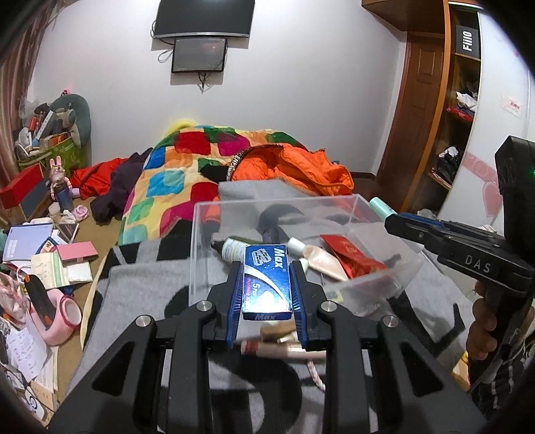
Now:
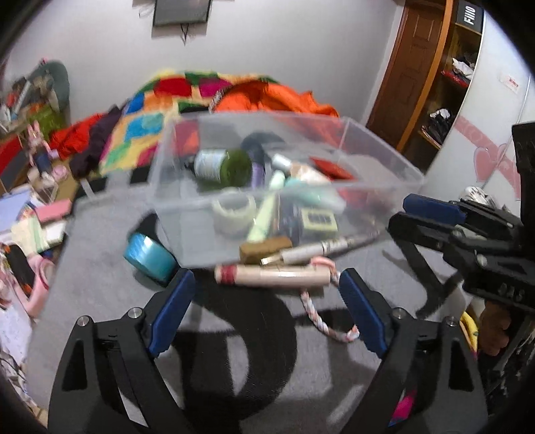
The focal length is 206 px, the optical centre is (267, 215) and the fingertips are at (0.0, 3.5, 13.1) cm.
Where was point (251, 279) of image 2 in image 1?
[268, 353]
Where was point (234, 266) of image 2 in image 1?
[255, 343]
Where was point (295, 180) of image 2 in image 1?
[307, 263]
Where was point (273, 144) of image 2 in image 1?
[289, 216]
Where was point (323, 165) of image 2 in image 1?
[333, 243]
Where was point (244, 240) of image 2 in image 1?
[263, 323]
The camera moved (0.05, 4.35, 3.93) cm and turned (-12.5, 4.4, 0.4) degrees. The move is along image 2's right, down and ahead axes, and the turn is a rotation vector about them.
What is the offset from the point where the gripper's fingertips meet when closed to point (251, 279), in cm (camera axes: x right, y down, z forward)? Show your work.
In image 1: (268, 353)
Lens distortion: too large to triangulate
Estimated depth ≈ 13.9 cm
Right of the camera ≈ -1.1 cm
Down from the camera ≈ 4.5 cm
Offset = (right, down, depth) - fingertips = (-1.1, 4.5, 13.9) - (0.0, 3.5, 13.1) = (-1.1, 1.0, 0.8) cm
If I closed now, would that point be between the fingertips? maybe
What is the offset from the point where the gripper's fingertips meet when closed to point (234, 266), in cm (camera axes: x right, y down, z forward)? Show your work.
In image 1: (255, 343)
Lens distortion: too large to triangulate
Estimated depth ≈ 14.5 cm
Right of the camera = (x - centre x) * depth / focal length = (234 - 267) * 14.5 / 206 = -2.3 cm
Down from the camera = (y - centre y) * depth / focal length = (266 - 215) * 14.5 / 206 = 3.6 cm
Offset = (right, down, depth) - fingertips = (-2.3, 3.6, 14.5) - (0.0, 3.5, 13.1) = (-2.3, 0.1, 1.4) cm
If I closed now, would that point be between the fingertips? maybe
